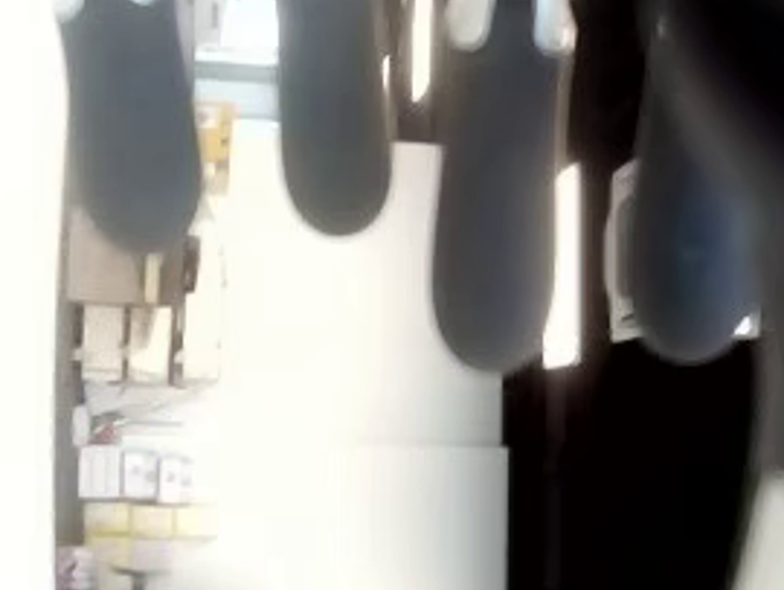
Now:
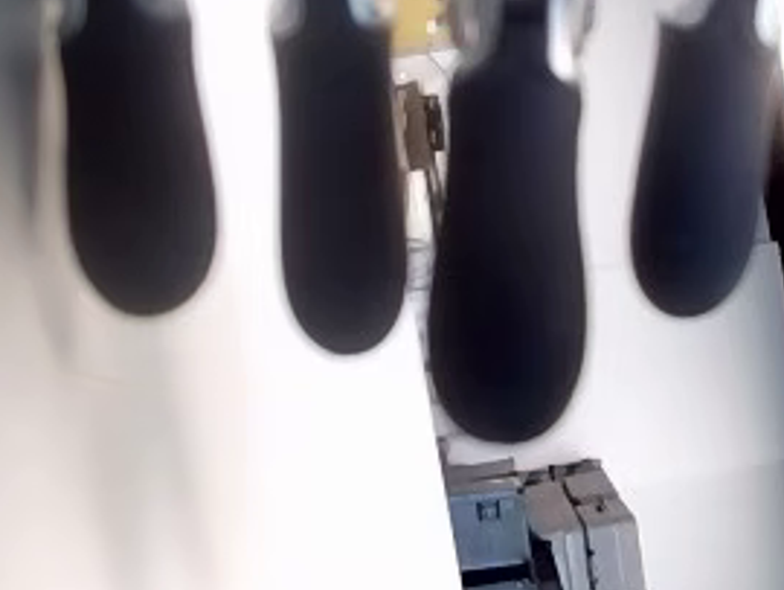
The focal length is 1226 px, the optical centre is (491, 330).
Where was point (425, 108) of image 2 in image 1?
[185, 249]
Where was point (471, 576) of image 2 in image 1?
out of view
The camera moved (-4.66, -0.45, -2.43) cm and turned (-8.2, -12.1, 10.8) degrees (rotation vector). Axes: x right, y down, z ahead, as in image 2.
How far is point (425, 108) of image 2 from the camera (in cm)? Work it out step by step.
Match in image 1: (185, 249)
Lens distortion: too large to triangulate
Estimated depth ~ 690.7 cm
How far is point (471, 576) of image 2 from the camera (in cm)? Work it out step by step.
Match in image 1: out of view, so can't triangulate
Estimated depth ~ 526.3 cm
